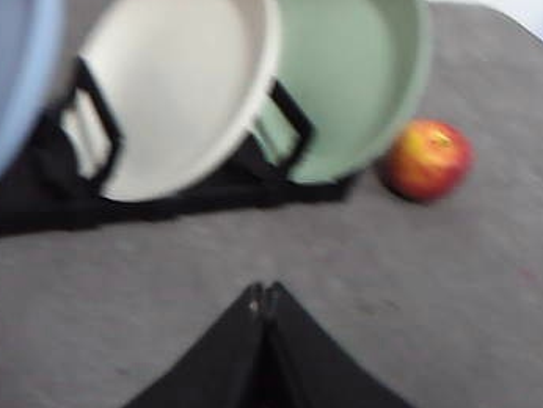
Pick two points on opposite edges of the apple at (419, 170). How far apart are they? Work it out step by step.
Actual size ≈ 7.9 cm
Edges: (400, 198), (452, 127)
Size in pixels = sqrt((452 - 400)^2 + (198 - 127)^2) = 88 px
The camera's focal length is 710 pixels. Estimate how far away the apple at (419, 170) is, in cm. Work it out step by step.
Distance from the camera = focal length * actual size / size in pixels = 710 * 7.9 / 88 = 63.7 cm
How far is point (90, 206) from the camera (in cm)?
49.6
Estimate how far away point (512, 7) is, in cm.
123.0
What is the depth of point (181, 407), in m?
0.086
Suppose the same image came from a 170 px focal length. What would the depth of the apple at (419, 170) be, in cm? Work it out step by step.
Distance from the camera = focal length * actual size / size in pixels = 170 * 7.9 / 88 = 15.3 cm
